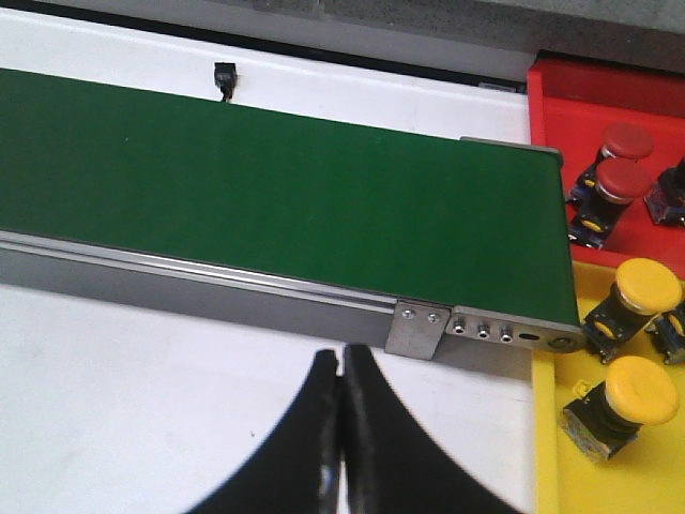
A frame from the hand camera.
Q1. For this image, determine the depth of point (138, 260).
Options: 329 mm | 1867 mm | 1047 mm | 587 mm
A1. 329 mm

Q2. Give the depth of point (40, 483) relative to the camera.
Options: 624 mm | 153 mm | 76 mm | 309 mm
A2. 309 mm

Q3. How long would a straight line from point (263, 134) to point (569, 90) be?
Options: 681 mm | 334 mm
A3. 334 mm

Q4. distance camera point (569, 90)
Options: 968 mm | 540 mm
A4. 540 mm

